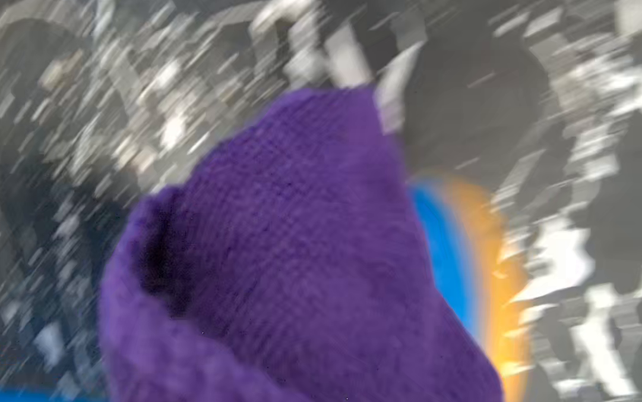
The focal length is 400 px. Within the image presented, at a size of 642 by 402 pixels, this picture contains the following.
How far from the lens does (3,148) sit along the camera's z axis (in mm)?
170

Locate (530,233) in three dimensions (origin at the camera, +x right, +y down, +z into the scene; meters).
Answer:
(0.101, 0.014, 0.197)

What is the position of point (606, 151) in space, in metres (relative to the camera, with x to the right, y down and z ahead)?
(0.129, -0.022, 0.183)

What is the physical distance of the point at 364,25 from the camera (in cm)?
15.7

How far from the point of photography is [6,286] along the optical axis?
19.7 cm

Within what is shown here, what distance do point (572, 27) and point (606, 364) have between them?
0.17m

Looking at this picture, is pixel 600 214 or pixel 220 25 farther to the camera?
pixel 600 214

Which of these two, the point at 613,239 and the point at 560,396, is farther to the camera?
the point at 560,396

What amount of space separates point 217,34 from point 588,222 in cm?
19.0

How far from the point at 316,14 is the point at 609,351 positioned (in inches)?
8.93

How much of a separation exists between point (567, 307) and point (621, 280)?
2.9 cm

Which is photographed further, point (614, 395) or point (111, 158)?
point (614, 395)

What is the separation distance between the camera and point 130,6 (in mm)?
150

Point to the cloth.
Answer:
(301,297)

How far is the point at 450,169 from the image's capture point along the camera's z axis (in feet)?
0.60

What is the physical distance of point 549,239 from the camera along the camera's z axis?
19.9 cm

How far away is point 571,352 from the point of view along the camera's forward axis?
0.23 meters

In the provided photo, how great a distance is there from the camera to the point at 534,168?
18.4 centimetres
